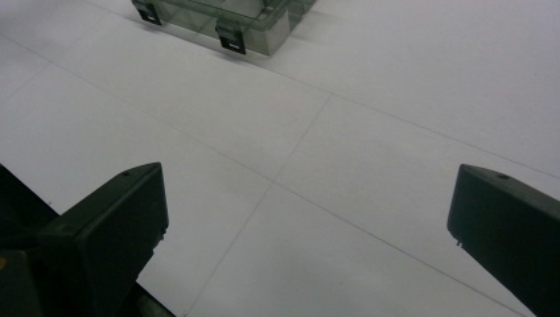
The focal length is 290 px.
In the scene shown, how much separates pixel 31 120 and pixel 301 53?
27.6cm

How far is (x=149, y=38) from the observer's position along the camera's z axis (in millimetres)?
316

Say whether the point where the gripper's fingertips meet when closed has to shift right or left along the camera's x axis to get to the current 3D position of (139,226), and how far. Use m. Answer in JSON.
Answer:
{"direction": "left", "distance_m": 0.045}

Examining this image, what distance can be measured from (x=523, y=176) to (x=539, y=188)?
11mm

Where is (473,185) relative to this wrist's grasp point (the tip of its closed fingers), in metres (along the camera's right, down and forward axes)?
(0.046, 0.001, -0.031)

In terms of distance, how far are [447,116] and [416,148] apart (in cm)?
3.8

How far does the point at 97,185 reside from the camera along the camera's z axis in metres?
0.24

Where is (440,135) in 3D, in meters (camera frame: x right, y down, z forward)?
(0.121, -0.017, 0.214)

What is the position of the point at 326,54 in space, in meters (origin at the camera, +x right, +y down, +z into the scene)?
(0.044, -0.096, 0.266)

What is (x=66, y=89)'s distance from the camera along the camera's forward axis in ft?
0.98

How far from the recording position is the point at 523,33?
0.25 m

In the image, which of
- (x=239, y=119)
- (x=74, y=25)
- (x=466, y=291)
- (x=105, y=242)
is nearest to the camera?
(x=105, y=242)

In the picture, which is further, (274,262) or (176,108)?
(176,108)

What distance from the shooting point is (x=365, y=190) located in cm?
20.3

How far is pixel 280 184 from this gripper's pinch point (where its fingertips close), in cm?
10.3

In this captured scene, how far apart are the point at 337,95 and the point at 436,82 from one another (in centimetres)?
8.2

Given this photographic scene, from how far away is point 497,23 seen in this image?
256 millimetres

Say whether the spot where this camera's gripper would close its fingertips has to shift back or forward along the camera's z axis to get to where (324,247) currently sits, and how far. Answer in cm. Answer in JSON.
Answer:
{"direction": "forward", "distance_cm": 7.7}

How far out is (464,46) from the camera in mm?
249

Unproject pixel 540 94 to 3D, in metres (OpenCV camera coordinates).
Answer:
(0.200, -0.049, 0.218)

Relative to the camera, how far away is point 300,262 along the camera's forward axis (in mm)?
188

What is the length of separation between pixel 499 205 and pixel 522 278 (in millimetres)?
18

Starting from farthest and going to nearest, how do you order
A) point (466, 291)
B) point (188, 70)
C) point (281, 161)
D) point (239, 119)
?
1. point (188, 70)
2. point (239, 119)
3. point (281, 161)
4. point (466, 291)

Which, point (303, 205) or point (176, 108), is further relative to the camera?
point (176, 108)

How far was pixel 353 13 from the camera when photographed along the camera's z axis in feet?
0.94

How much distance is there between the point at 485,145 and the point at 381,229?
0.10 meters
